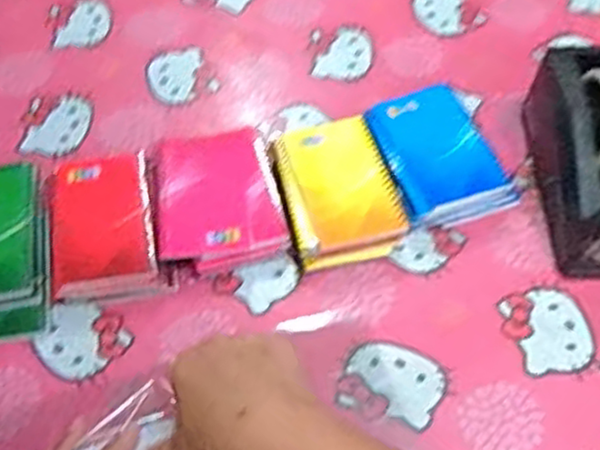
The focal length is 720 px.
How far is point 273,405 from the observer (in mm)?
373

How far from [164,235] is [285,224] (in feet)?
0.357

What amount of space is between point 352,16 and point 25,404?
54.9cm

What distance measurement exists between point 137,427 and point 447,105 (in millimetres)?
442

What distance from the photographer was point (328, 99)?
77.4 cm

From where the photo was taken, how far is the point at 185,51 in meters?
0.804

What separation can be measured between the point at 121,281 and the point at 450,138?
13.19 inches

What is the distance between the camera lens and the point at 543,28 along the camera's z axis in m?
0.840

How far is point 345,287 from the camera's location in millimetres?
652

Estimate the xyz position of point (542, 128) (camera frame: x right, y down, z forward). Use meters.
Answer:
(0.232, -0.093, 0.702)

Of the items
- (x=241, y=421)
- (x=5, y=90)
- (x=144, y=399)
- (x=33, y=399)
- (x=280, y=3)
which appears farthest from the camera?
(x=280, y=3)

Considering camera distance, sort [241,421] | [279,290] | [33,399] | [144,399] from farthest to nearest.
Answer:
[279,290]
[33,399]
[144,399]
[241,421]

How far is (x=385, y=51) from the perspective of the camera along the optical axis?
0.813m

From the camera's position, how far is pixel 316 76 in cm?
78.9

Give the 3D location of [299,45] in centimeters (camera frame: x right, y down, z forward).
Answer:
(-0.1, -20.2, 81.5)

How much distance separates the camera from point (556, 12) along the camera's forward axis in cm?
85.7

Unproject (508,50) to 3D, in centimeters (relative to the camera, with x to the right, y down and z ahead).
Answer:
(23.4, -19.6, 81.9)

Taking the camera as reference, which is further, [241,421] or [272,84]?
[272,84]

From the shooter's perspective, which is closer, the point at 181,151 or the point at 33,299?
the point at 33,299

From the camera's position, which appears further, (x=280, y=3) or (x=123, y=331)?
(x=280, y=3)

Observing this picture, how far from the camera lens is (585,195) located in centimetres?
62.8

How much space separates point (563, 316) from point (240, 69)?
41.6 cm

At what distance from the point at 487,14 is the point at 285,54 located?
24.6 centimetres
